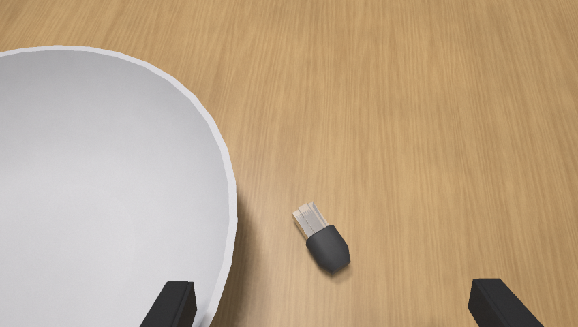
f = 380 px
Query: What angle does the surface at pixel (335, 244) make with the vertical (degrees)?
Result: 87 deg
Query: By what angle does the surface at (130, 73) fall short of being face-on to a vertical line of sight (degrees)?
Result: 66 deg
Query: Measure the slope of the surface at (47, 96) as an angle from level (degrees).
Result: 50 deg
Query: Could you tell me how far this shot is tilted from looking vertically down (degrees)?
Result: 29 deg
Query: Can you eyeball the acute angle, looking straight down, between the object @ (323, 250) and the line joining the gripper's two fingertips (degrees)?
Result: 59 deg
